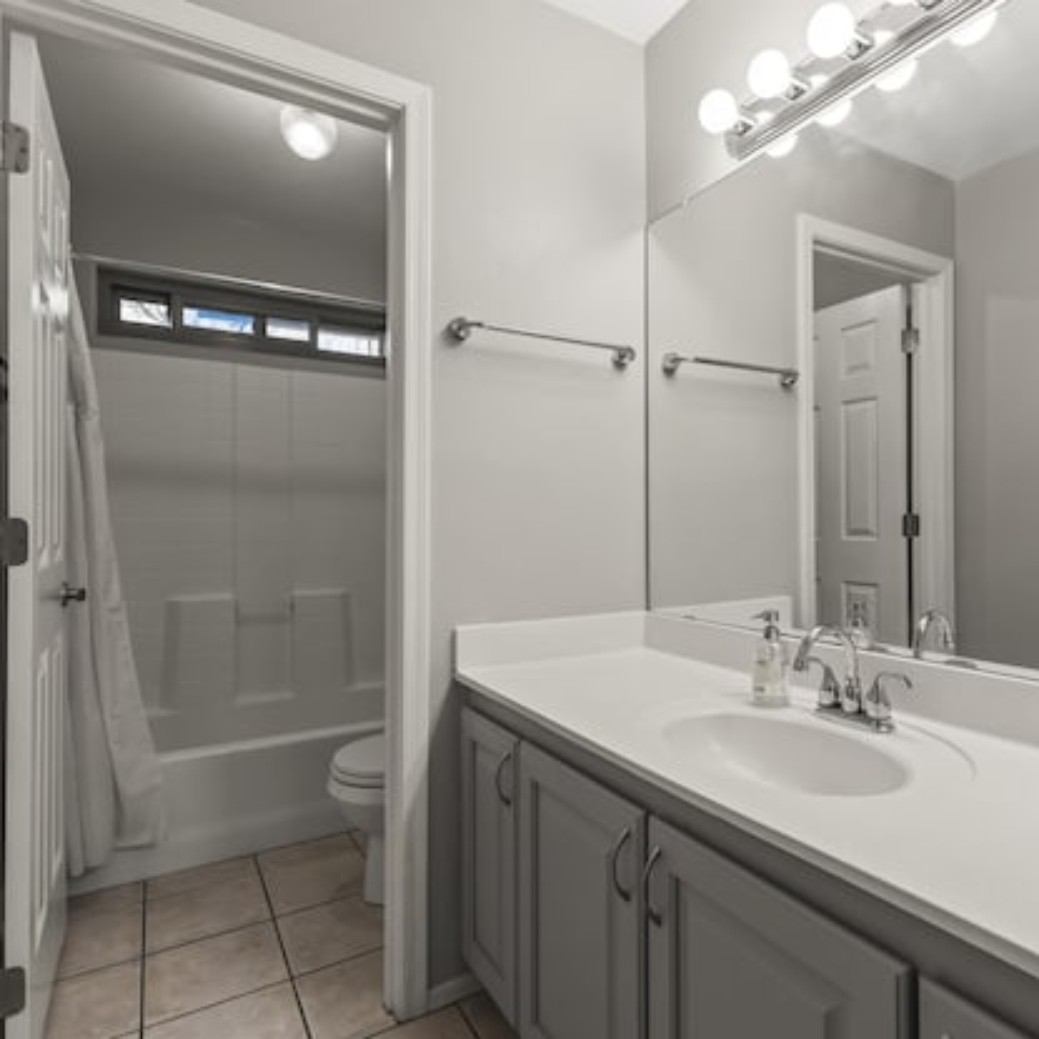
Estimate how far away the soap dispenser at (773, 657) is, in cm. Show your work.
Edges: (766, 608), (771, 707)
Real size ≈ 19.3 cm
Apparent size = √((771 - 766)² + (707 - 608)²) = 99 px
Focal length ≈ 690 px
Depth = focal length × real size / apparent size = 690 × 19.3 / 99 = 134.5 cm
